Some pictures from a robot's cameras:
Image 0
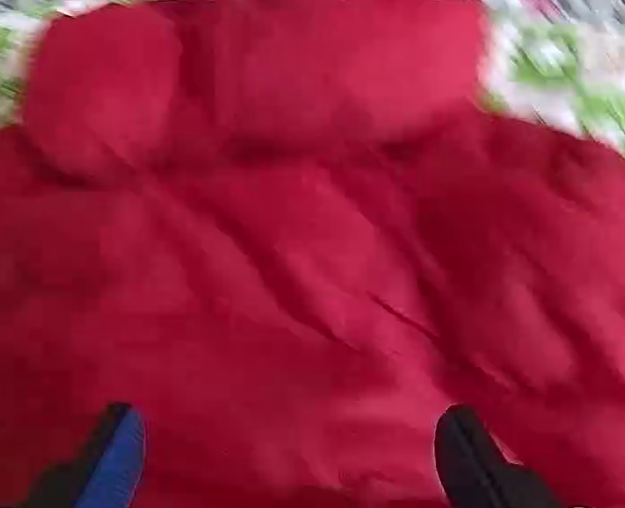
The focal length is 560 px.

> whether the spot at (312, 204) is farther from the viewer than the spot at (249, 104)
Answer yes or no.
no
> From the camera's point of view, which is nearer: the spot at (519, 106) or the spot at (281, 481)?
the spot at (281, 481)
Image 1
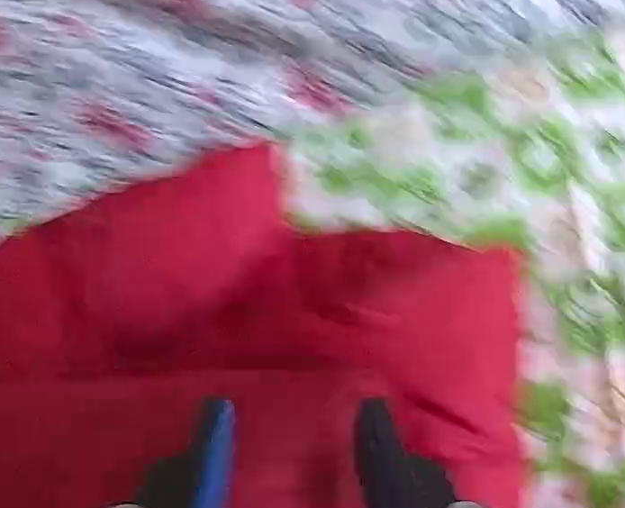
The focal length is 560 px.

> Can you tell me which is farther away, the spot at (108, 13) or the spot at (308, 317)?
the spot at (108, 13)
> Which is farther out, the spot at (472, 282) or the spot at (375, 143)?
the spot at (375, 143)
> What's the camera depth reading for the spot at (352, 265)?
27.1 centimetres
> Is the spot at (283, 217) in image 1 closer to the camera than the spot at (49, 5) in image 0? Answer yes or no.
yes
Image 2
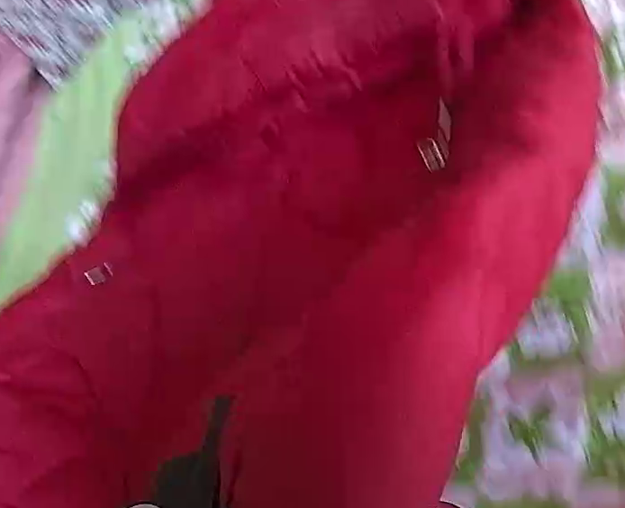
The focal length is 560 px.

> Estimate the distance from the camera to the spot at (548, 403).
18.1 centimetres
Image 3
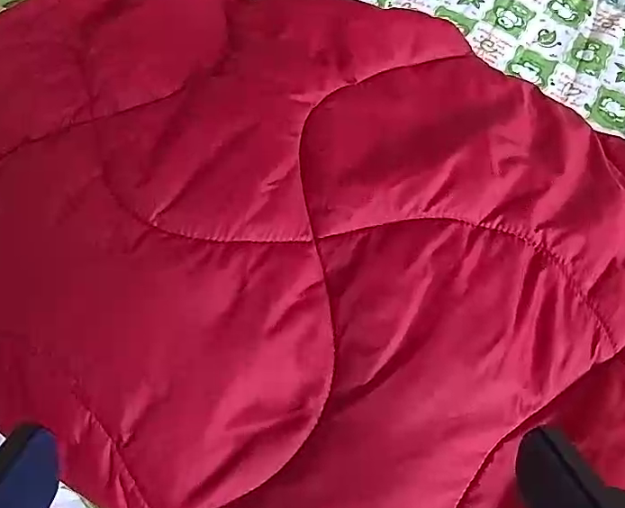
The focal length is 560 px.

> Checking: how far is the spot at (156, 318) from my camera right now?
20.1 centimetres
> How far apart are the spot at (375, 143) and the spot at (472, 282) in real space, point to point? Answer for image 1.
14.7 centimetres
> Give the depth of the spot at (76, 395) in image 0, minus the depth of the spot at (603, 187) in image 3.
-8.9 centimetres
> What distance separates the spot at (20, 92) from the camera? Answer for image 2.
90.8 centimetres
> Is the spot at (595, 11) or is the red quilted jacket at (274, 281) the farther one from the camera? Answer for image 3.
the spot at (595, 11)
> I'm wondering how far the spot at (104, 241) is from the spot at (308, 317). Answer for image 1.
16.2 centimetres
